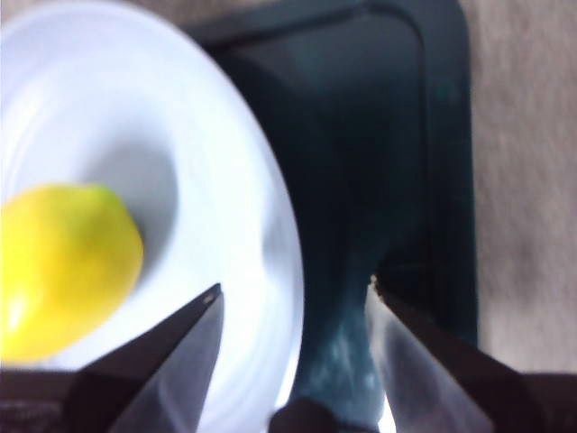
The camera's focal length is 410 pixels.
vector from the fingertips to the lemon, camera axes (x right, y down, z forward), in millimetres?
(-71, -18, 7)
